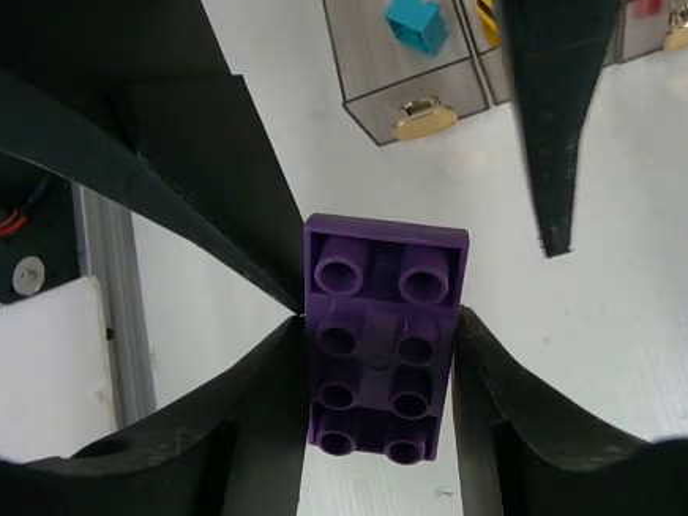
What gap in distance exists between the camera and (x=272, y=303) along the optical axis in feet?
1.385

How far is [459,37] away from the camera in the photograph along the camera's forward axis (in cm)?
40.7

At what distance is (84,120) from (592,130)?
1.099ft

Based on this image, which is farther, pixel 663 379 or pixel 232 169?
pixel 663 379

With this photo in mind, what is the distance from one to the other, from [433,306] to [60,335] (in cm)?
42.2

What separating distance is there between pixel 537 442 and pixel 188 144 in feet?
0.246

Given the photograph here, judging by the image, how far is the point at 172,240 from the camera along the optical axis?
1.519 ft

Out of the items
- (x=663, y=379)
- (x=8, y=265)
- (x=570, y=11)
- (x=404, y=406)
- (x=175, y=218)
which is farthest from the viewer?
(x=8, y=265)

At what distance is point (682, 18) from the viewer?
0.319 metres

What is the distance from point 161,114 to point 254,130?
0.037 m

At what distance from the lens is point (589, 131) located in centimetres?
36.4

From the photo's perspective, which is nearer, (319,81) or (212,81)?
(212,81)

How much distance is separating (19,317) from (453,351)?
0.456 meters

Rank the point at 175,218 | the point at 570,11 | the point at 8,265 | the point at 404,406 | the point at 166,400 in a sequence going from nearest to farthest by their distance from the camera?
the point at 570,11
the point at 175,218
the point at 404,406
the point at 166,400
the point at 8,265

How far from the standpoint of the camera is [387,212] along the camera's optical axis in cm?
40.3

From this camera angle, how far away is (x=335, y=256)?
12.2 centimetres

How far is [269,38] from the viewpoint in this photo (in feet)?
1.535

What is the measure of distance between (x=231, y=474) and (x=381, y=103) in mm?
306

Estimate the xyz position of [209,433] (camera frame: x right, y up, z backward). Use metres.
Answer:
(-0.017, -0.022, -0.081)

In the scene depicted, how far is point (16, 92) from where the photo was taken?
0.085 metres

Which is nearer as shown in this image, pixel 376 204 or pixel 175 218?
pixel 175 218

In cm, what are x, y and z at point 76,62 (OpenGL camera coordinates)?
(-3.7, 2.7, -9.0)

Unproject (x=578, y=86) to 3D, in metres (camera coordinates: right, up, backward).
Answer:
(0.037, 0.027, -0.094)
